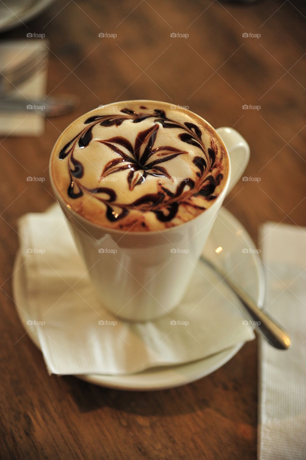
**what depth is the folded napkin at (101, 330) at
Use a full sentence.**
By my estimate, the folded napkin at (101, 330) is 331 millimeters from the camera.

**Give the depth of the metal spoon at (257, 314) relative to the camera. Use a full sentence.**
The metal spoon at (257, 314) appears at a camera distance of 322 millimeters.

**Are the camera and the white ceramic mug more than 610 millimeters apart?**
no

